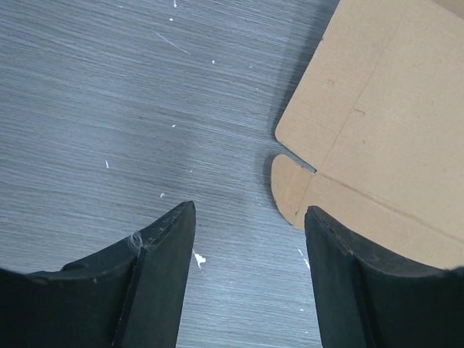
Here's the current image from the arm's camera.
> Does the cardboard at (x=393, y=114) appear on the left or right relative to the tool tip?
right
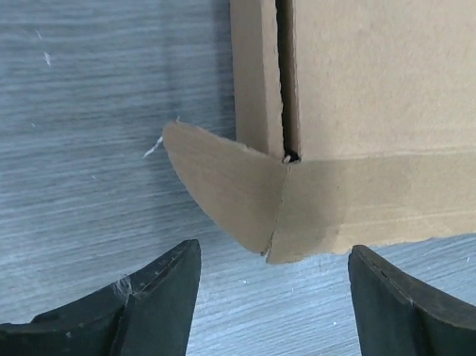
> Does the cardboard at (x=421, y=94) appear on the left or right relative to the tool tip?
right
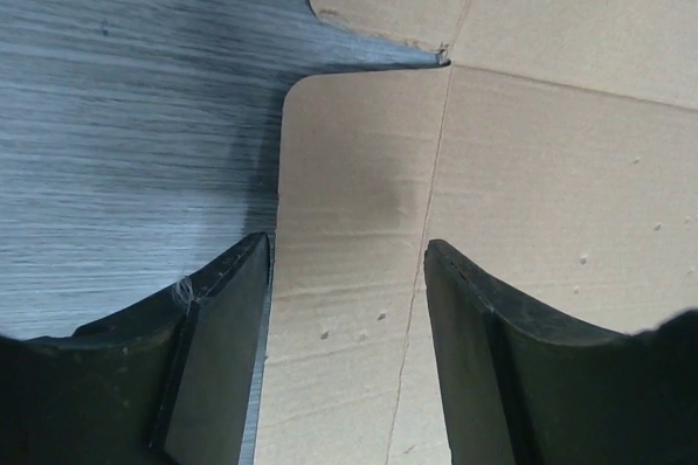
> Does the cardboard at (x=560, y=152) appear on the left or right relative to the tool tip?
right
